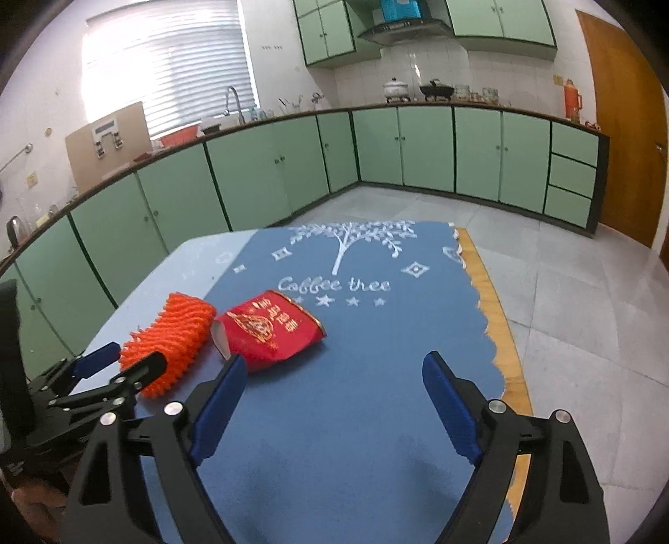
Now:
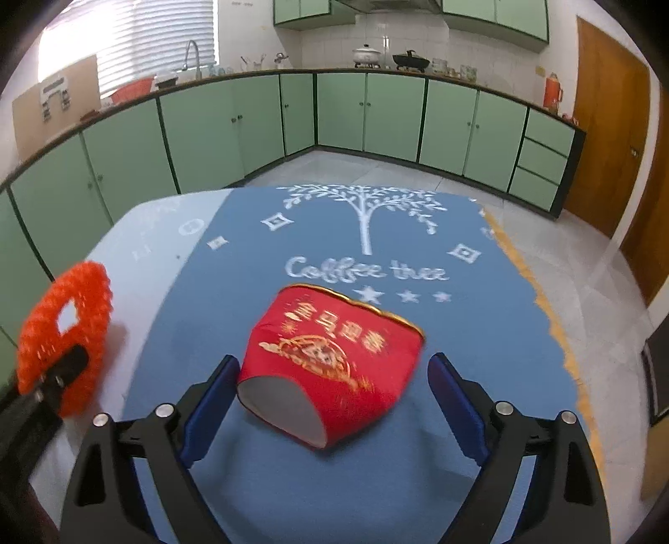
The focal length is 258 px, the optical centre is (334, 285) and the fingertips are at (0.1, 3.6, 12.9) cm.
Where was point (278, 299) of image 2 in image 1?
[255, 297]
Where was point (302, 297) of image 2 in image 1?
[267, 296]
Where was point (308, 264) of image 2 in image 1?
[293, 282]
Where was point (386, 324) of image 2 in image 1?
[302, 317]
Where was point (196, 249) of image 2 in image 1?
[225, 273]
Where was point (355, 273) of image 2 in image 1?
[320, 287]
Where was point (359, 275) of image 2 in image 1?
[323, 288]
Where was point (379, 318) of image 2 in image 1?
[300, 313]
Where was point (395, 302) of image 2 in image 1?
[341, 305]
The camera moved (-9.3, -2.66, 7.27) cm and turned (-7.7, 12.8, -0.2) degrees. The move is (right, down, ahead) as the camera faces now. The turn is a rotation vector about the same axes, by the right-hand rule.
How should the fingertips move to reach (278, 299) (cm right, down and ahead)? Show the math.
Match in image 1: (255, 297)
Lens distortion: small
Corrected for the turn = (255, 297) rotated by (7.7, -12.8, 0.2) degrees = (186, 261)
Disparity in x = 186 - 278 = -92 px
Pixels from centre = 186 - 334 = -148 px
Depth = (focal length * move right - pixels from centre * move ahead) / disparity = (258 * (-9.3) - (-148) * 7.27) / (-92) = (-2399.4 - (-1075.96)) / (-92) = -1323.44 / (-92) = 14.4 cm
Right of the camera = (x - centre x) * depth / focal length = (278 - 334) * 14.4 / 258 = -3.1 cm
Down from the camera = (y - centre y) * depth / focal length = (299 - 285) * 14.4 / 258 = 0.8 cm
From the fingertips = (right, down, depth) - fingertips = (-3.1, 0.8, 14.4) - (0.1, 3.6, 12.9) = (-3.2, -2.8, 1.5) cm
Would closing now pinch that exact spot? no
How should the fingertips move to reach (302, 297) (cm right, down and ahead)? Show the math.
Match in image 1: (267, 296)
Lens distortion: small
Corrected for the turn = (267, 296) rotated by (7.7, -12.8, 0.2) degrees = (200, 260)
Disparity in x = 200 - 302 = -102 px
Pixels from centre = 200 - 334 = -134 px
Depth = (focal length * move right - pixels from centre * move ahead) / disparity = (258 * (-9.3) - (-134) * 7.27) / (-102) = (-2399.4 - (-974.18)) / (-102) = -1425.22 / (-102) = 14.0 cm
Right of the camera = (x - centre x) * depth / focal length = (302 - 334) * 14.0 / 258 = -1.7 cm
Down from the camera = (y - centre y) * depth / focal length = (297 - 285) * 14.0 / 258 = 0.7 cm
From the fingertips = (right, down, depth) - fingertips = (-1.7, 0.7, 14.0) - (0.1, 3.6, 12.9) = (-1.8, -2.9, 1.1) cm
Would closing now pinch that exact spot? no
